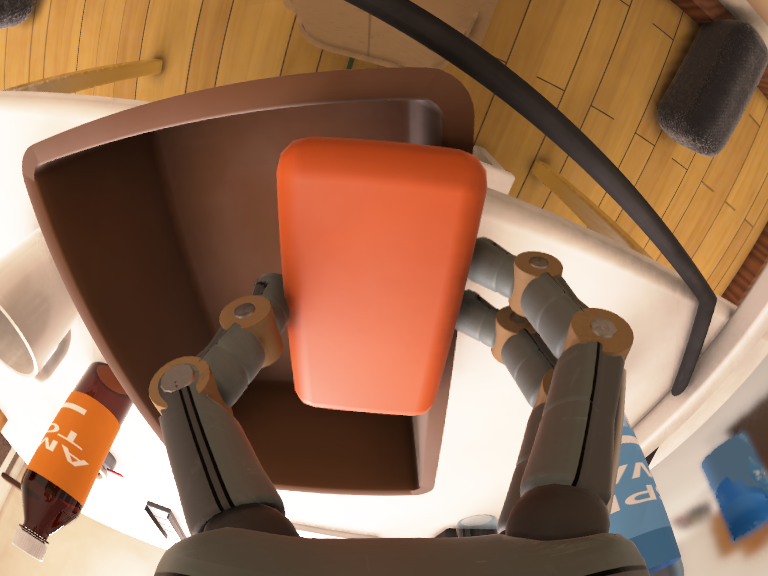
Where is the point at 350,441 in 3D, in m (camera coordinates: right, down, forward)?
(-0.023, 0.104, 0.239)

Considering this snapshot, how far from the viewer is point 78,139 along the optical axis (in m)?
0.090

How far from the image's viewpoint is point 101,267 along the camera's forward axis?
142 millimetres

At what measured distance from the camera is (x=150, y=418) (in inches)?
7.02

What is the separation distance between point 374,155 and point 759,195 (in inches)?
64.17

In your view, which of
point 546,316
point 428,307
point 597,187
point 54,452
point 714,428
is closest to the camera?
point 546,316

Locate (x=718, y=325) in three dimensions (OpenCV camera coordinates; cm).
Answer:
(31.0, 3.5, 24.7)

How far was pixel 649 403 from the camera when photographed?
30.7 centimetres

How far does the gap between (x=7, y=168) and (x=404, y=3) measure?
0.309 metres

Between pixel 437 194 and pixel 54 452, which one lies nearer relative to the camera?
pixel 437 194

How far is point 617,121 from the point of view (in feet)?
2.636

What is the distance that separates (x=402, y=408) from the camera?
0.131 meters

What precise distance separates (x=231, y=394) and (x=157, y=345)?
13.9cm

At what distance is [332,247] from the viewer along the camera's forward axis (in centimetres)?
9.5

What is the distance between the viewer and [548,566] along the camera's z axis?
3.1cm

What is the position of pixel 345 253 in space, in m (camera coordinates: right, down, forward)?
(-0.010, -0.009, 0.096)

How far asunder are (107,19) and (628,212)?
123.4 centimetres

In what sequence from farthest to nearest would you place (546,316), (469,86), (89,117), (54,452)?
(469,86)
(54,452)
(89,117)
(546,316)

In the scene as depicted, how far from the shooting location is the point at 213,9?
67.1cm

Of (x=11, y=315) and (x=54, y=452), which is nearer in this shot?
(x=11, y=315)

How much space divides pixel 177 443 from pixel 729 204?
1.545 m

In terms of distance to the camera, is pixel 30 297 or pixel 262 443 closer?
pixel 30 297

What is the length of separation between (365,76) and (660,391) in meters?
0.389
